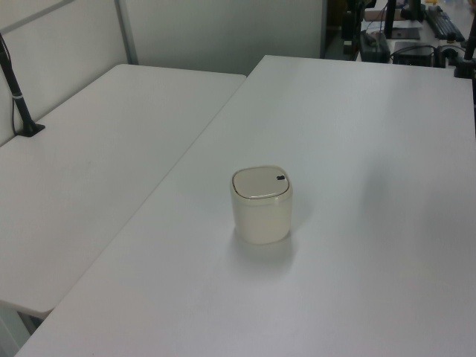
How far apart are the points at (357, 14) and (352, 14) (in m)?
0.046
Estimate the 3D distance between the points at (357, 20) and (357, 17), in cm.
0.7
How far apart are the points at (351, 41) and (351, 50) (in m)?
0.023
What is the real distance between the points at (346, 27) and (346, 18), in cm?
1.7
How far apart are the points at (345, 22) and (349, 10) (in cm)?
3.2
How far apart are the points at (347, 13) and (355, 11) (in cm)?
2.9
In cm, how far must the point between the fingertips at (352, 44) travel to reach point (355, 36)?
4.3
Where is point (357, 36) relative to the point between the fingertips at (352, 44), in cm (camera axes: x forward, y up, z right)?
2.5, 2.9, 1.9
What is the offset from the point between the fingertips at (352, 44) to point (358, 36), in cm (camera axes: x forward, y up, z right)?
2.4, 2.9, 2.2
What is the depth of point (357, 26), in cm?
101.2
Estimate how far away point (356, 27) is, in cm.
101.3
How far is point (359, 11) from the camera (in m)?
1.011
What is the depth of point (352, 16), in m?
0.975
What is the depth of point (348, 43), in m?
1.033
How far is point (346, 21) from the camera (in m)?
0.985
